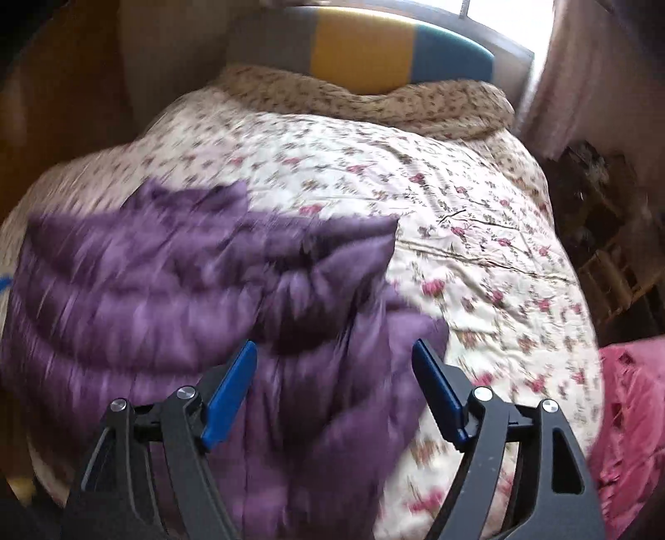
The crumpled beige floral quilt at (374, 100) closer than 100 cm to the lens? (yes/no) Yes
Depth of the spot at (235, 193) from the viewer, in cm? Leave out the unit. 27.2
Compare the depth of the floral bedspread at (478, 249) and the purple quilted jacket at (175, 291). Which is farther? floral bedspread
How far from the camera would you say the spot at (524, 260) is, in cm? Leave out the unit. 29.5
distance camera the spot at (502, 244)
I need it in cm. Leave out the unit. 30.8
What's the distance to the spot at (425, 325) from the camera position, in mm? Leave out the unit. 180
